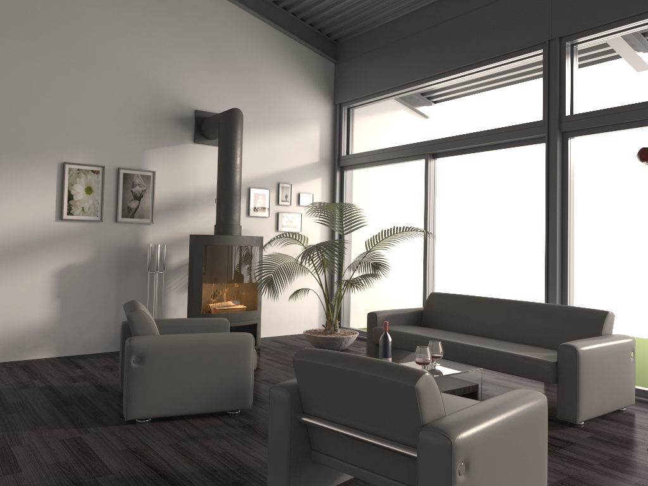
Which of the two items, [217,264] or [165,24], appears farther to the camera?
[165,24]

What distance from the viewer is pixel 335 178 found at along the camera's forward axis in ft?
24.9

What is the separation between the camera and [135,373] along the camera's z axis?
3.54 metres

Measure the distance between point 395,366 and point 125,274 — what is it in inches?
177

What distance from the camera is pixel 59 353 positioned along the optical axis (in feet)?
18.1

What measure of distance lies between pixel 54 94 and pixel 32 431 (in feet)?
11.3

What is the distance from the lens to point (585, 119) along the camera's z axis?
4.84 meters

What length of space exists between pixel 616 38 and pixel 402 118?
3.27m

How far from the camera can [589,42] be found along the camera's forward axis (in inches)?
197

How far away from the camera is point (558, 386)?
3.77 meters

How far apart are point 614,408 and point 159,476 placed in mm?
3084

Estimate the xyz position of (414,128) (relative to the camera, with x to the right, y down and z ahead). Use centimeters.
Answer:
(138, -143, 859)

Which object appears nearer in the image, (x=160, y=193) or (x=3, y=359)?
(x=3, y=359)

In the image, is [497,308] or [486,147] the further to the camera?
[486,147]

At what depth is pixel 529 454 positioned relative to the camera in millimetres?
2300

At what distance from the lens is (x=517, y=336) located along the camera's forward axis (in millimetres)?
4686

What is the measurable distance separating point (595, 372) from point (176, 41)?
5.29 m

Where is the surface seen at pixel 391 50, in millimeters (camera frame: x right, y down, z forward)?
(815, -2068, 6782)

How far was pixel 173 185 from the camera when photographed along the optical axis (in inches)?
247

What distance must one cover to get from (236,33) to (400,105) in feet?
9.19

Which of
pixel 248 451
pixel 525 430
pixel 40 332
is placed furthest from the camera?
pixel 40 332

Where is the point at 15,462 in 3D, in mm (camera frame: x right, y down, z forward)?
(-1597, 1251, 2903)

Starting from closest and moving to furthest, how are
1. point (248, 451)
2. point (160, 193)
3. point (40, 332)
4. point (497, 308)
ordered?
1. point (248, 451)
2. point (497, 308)
3. point (40, 332)
4. point (160, 193)
